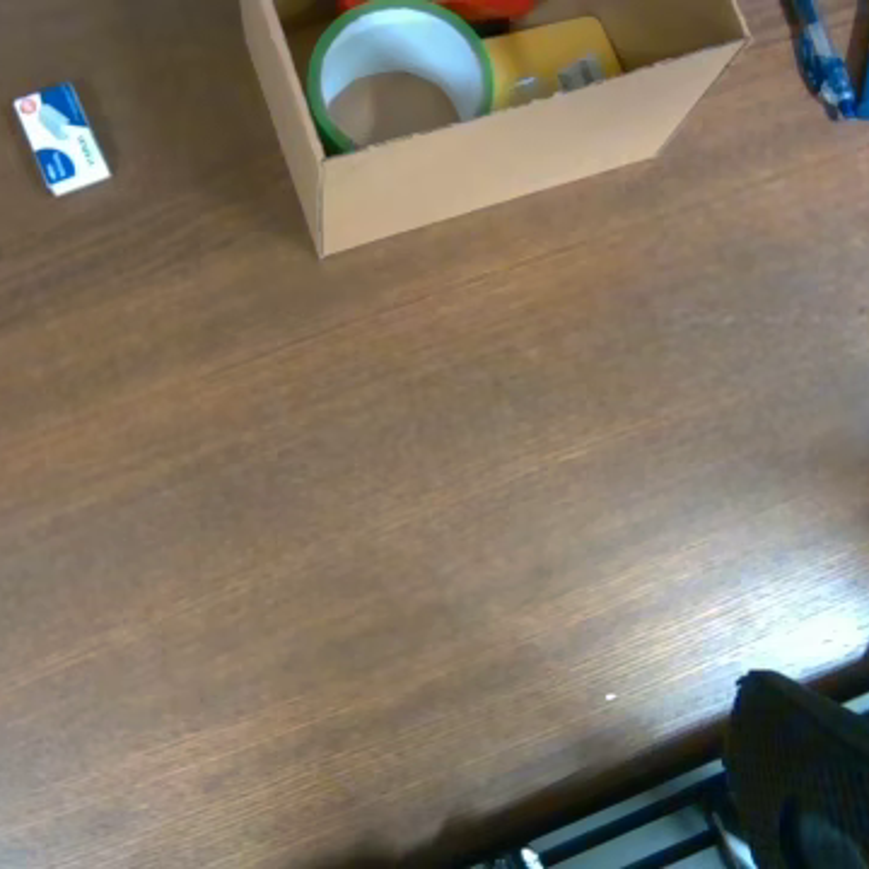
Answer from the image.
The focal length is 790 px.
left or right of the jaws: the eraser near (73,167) left
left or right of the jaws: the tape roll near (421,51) right
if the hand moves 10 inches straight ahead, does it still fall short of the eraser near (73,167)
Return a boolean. true
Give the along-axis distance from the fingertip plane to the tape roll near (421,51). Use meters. 0.375
